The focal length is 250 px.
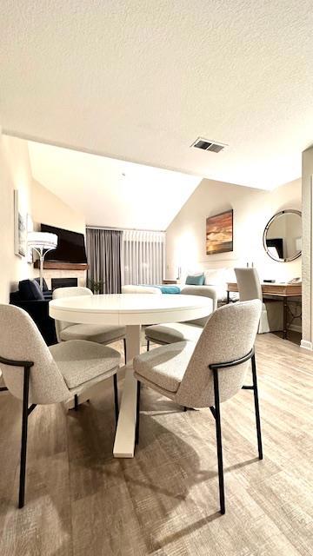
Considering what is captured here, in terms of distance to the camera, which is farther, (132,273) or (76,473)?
(132,273)

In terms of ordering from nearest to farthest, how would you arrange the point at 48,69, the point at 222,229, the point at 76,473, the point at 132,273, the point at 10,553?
the point at 10,553 → the point at 76,473 → the point at 48,69 → the point at 222,229 → the point at 132,273

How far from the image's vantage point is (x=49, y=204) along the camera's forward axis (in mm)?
5691

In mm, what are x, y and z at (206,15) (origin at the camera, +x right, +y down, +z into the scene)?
(268, -1408, 1325)

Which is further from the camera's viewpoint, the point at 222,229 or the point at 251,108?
the point at 222,229

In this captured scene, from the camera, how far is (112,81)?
5.80 feet

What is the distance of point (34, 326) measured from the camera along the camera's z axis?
949 millimetres

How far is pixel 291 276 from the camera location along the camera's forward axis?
3.88 metres

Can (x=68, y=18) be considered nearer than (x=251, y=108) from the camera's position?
Yes

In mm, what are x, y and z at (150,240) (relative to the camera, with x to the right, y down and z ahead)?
(-173, -1158, 7574)

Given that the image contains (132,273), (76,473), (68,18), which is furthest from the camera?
(132,273)

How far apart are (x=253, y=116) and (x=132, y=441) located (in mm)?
2610

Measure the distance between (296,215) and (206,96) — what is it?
2532mm

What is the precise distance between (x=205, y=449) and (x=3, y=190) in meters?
2.75

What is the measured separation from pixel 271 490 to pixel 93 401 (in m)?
1.18

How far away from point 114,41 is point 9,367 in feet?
6.06

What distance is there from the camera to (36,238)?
364cm

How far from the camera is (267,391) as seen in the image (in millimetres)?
1892

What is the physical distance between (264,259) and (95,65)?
148 inches

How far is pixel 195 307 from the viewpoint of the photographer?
3.96ft

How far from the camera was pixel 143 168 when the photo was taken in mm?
5246

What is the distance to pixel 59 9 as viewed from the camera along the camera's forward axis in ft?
4.23

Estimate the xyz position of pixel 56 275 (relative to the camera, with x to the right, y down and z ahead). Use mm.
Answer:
(-2209, -48, 5492)
